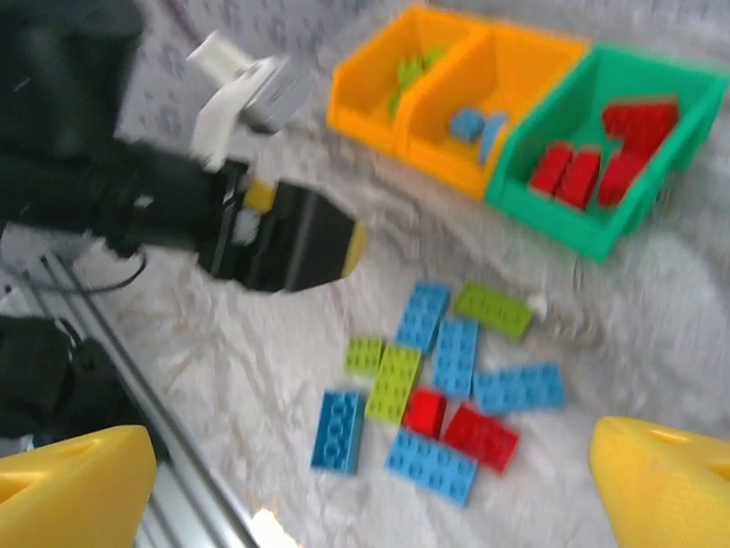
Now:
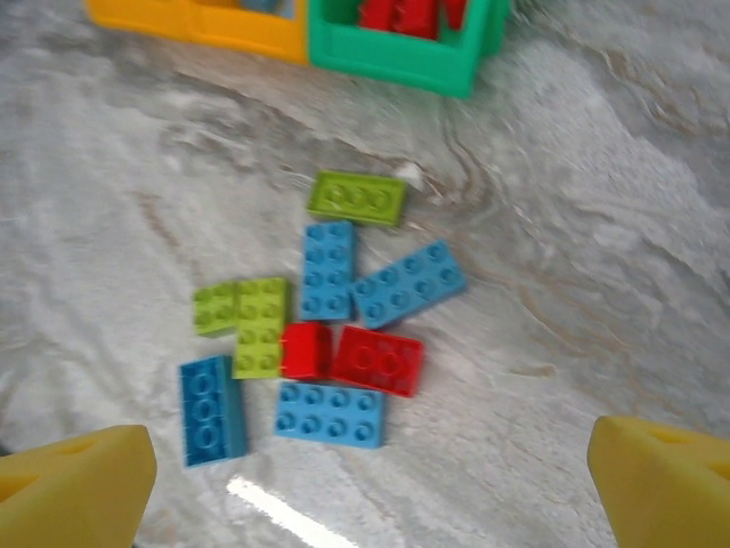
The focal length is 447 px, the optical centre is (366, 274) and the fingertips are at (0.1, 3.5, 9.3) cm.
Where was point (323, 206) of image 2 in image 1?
[463, 307]
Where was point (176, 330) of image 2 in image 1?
[323, 362]
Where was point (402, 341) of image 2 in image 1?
[502, 430]
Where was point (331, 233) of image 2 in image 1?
[464, 329]
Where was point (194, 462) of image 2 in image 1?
[313, 467]
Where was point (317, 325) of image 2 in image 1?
[440, 396]
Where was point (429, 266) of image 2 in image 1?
[538, 379]
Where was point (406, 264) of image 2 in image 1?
[520, 372]
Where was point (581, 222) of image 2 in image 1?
[673, 385]
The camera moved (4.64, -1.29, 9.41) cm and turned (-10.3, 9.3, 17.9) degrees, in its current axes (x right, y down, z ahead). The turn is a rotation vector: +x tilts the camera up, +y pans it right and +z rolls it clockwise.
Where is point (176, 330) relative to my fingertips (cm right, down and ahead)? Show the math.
In image 1: (323, 362)
Lens distortion: small
With the camera's turn undone = (323, 362) rotated by (10.3, -9.3, -17.9) degrees = (268, 303)
Parallax in x = 268 - 176 = 92 px
Pixels from centre = 268 - 366 = -98 px
Depth = (focal length × move right - pixels from centre × move ahead) / parallax = (447 × 4.64 - (-98) × 9.41) / 92 = (2074.08 - (-922.18)) / 92 = 2996.26 / 92 = 32.6 cm
Right of the camera = (x - centre x) × depth / focal length = (176 - 366) × 32.6 / 447 = -13.9 cm
Down from the camera = (y - centre y) × depth / focal length = (330 - 274) × 32.6 / 447 = 4.1 cm
Offset = (right, down, depth) - fingertips = (-13.9, 4.1, 32.6) - (0.1, 3.5, 9.3) = (-14.0, 0.6, 23.3) cm
Would the fingertips close on that exact spot? no
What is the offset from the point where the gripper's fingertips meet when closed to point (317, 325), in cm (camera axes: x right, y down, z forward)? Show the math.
In image 1: (440, 396)
Lens distortion: small
With the camera's turn undone = (440, 396) rotated by (10.3, -9.3, -17.9) degrees = (387, 296)
Parallax in x = 387 - 317 = 70 px
Pixels from centre = 387 - 366 = 21 px
Depth = (focal length × move right - pixels from centre × move ahead) / parallax = (447 × 4.64 - 21 × 9.41) / 70 = (2074.08 - 197.61) / 70 = 1876.47 / 70 = 26.8 cm
Right of the camera = (x - centre x) × depth / focal length = (317 - 366) × 26.8 / 447 = -2.9 cm
Down from the camera = (y - centre y) × depth / focal length = (325 - 274) × 26.8 / 447 = 3.1 cm
Offset = (right, down, depth) - fingertips = (-2.9, 3.1, 26.8) - (0.1, 3.5, 9.3) = (-3.0, -0.4, 17.5) cm
Would the fingertips close on that exact spot? no
